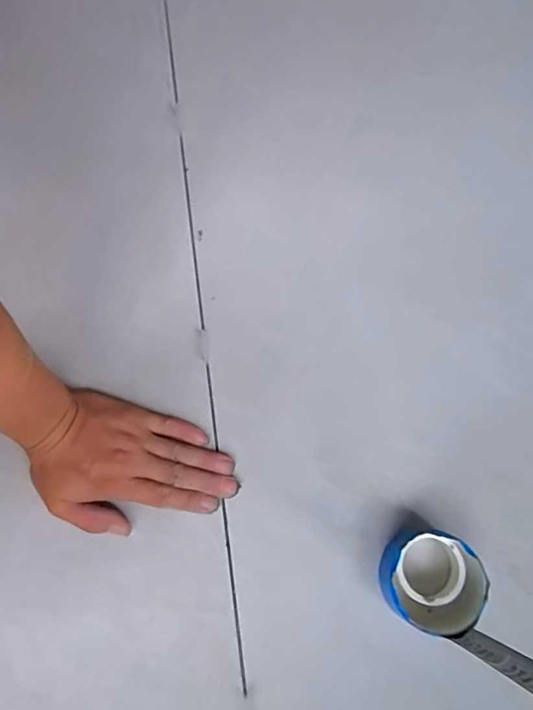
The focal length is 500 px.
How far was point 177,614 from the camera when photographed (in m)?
0.421

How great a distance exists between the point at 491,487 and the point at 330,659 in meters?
0.205

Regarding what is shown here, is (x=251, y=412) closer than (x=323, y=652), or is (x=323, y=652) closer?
(x=323, y=652)

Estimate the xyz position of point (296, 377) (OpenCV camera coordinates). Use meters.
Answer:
(0.029, 0.023, 0.491)

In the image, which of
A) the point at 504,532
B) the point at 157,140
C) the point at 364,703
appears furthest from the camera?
the point at 157,140

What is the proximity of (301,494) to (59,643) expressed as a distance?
234 millimetres

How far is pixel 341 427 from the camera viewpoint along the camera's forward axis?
0.473m

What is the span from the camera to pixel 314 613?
0.419 metres

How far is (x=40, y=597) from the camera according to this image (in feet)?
1.394

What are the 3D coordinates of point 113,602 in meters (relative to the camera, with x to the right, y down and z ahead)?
(-0.130, 0.210, 0.424)

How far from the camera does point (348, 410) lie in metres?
0.478

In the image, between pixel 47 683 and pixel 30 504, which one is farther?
pixel 30 504

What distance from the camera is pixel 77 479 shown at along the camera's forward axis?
41.7 cm

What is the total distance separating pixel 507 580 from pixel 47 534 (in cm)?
40.4

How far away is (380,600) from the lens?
0.423 meters

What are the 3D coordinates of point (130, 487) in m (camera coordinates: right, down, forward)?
(-0.117, 0.113, 0.427)

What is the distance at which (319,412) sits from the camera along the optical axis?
0.479 metres

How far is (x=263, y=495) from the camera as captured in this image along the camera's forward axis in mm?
452

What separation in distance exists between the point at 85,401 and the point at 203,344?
4.78 inches

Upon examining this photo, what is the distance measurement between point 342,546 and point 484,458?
15.5 cm

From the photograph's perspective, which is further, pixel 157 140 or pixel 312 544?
pixel 157 140

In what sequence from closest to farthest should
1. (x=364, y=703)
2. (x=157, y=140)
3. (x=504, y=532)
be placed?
(x=364, y=703) → (x=504, y=532) → (x=157, y=140)

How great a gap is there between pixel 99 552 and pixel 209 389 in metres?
0.173
